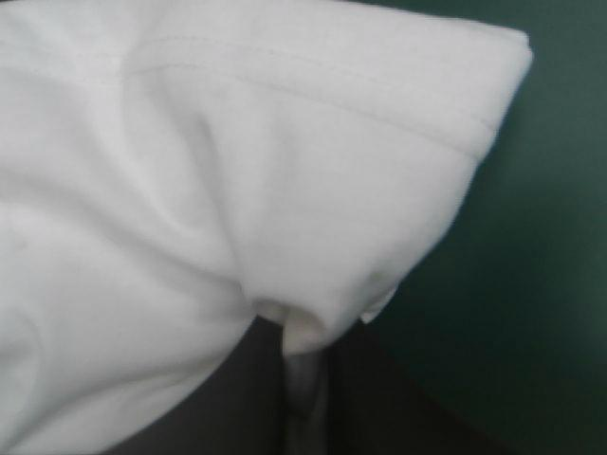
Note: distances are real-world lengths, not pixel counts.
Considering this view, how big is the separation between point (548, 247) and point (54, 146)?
0.122 metres

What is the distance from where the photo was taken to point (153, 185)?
12.0 cm

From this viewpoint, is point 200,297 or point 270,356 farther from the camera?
point 200,297

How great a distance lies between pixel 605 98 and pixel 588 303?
0.135 ft

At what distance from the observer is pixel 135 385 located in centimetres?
11.9

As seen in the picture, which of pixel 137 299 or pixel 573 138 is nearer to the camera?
pixel 573 138

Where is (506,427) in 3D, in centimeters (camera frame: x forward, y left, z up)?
(10.0, -4.3, -4.7)

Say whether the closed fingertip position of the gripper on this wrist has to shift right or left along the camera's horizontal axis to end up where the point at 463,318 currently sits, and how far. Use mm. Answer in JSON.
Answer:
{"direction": "right", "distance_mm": 34}

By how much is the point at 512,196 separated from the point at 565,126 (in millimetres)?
17

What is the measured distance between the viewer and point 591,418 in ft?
0.309

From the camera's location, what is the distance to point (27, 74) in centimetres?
12.9

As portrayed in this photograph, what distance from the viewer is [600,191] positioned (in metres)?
0.094

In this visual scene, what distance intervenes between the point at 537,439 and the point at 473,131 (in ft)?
0.215

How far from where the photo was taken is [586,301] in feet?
0.312

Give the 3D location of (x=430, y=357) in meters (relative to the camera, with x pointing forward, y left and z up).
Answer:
(0.107, -0.029, -0.035)

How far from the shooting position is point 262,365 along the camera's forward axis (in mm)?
84

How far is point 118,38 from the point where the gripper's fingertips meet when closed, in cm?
9.3

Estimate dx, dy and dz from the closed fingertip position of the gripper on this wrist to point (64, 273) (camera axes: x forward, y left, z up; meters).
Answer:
(0.000, 0.063, 0.014)

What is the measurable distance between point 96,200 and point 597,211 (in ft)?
0.378

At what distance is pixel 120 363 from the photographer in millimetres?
117

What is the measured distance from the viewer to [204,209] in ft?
0.383

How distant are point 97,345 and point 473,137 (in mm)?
102

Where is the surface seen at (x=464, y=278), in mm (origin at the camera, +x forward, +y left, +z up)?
(105, -36, -16)

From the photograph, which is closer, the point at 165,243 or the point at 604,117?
the point at 604,117

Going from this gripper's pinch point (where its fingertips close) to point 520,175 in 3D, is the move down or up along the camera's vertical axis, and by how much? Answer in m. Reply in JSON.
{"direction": "up", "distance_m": 0.038}
